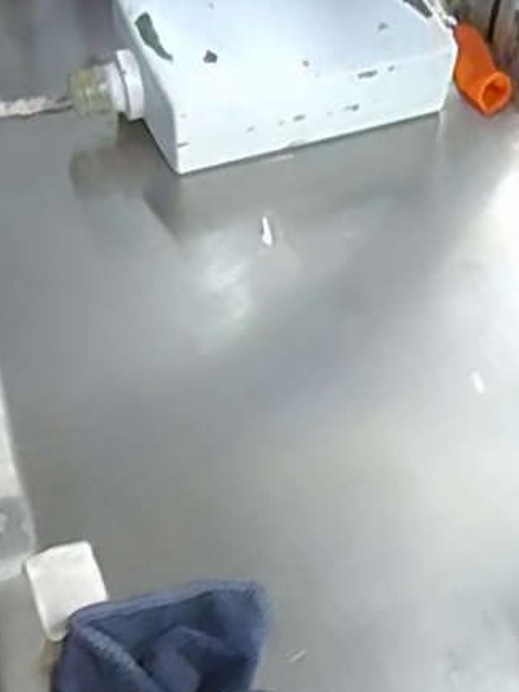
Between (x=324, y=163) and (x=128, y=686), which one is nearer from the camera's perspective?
(x=128, y=686)

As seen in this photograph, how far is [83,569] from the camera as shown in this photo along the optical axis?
1.206 feet

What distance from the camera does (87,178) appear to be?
0.554 m

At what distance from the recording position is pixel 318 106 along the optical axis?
529mm

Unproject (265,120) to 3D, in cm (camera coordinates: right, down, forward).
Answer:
(0.4, -12.2, 52.2)

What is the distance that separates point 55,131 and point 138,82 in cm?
5.5

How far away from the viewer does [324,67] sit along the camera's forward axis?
1.712ft

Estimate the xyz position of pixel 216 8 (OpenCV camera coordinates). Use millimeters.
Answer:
(-23, -182, 530)

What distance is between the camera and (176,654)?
33.6cm

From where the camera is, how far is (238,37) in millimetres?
518

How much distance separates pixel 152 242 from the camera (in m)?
0.590

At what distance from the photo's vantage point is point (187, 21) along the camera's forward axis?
523mm

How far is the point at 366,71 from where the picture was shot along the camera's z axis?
524 mm

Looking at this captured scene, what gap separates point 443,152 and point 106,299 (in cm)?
23.4

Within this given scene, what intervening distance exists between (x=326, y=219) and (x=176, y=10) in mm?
146

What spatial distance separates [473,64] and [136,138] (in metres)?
0.202

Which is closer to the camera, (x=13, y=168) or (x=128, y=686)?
(x=128, y=686)

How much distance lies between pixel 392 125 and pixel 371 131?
0.013 meters

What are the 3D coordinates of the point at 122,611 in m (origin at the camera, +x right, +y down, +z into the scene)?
(-0.054, 0.105, 0.353)

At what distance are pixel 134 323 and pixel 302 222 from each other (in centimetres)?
13.3
